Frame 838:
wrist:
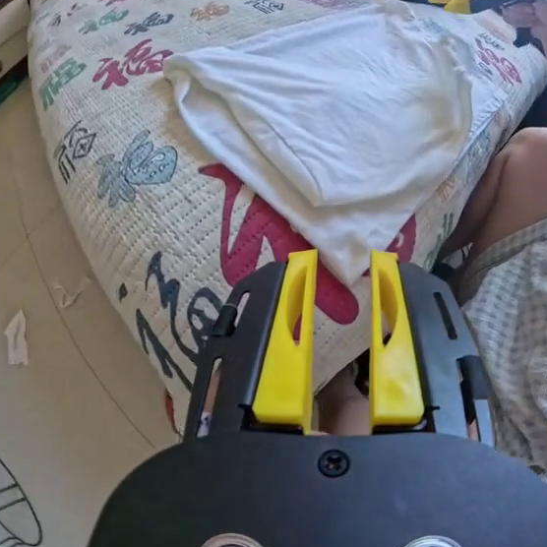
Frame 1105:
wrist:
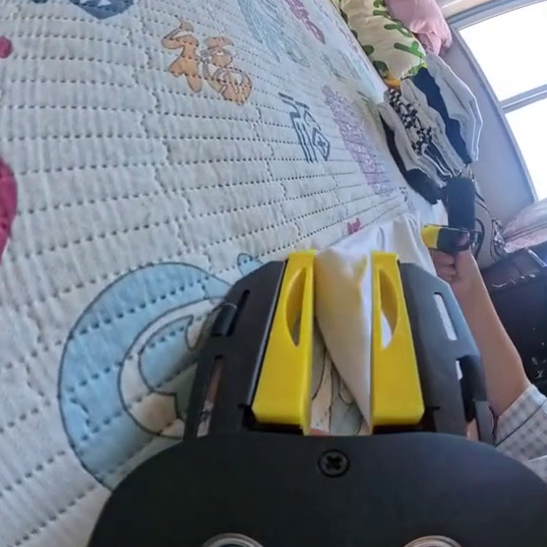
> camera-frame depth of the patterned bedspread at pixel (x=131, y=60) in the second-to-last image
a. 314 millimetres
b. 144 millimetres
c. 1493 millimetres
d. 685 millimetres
a
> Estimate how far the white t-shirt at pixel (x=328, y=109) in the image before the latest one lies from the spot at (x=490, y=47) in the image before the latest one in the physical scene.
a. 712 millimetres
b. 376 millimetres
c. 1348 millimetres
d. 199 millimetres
a
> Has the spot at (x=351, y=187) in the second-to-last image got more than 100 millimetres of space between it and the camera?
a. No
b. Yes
b
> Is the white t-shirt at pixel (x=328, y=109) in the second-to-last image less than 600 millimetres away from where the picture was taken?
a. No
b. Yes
b
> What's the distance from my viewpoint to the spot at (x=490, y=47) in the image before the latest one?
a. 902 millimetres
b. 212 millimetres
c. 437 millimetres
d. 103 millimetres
c
